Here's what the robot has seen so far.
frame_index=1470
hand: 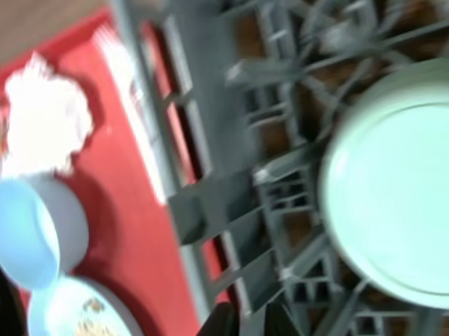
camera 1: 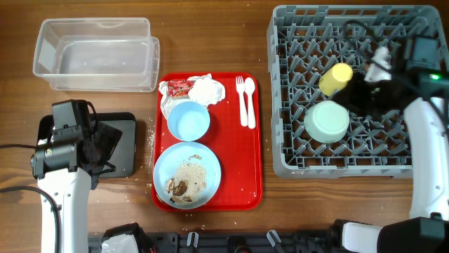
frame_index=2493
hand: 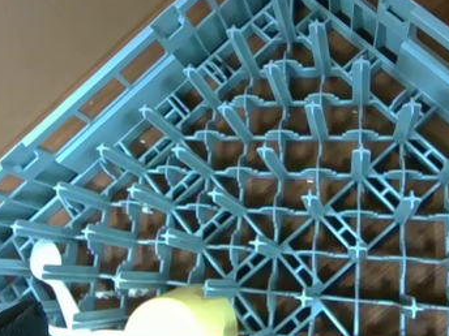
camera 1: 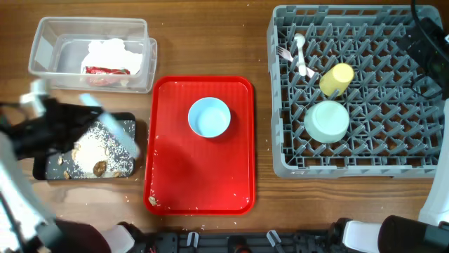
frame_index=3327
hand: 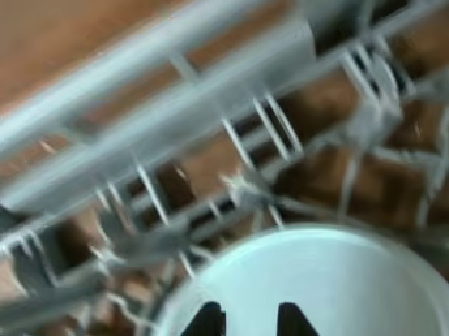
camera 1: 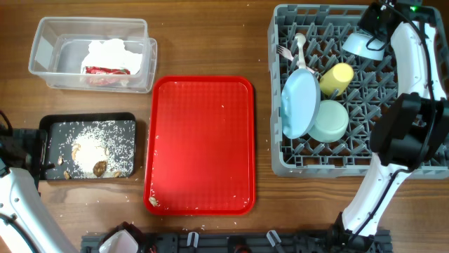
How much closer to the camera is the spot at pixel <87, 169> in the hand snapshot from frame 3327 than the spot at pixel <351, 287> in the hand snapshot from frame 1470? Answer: 80 millimeters.
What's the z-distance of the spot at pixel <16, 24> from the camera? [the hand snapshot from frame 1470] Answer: About 437 millimeters.
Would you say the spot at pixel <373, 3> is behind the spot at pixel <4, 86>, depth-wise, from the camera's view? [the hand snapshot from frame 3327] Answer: No.
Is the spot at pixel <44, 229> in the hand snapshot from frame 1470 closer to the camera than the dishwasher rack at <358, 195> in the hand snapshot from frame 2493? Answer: No.
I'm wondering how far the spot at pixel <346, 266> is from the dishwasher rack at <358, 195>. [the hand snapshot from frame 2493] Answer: About 64 millimeters.
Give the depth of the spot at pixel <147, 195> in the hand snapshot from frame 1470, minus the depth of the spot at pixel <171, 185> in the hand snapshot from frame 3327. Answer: 148 millimeters.
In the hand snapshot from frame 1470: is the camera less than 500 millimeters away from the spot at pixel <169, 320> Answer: Yes.
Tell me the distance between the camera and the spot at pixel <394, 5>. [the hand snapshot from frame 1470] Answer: About 233 millimeters.
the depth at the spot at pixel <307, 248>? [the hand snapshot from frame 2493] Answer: About 387 millimeters.
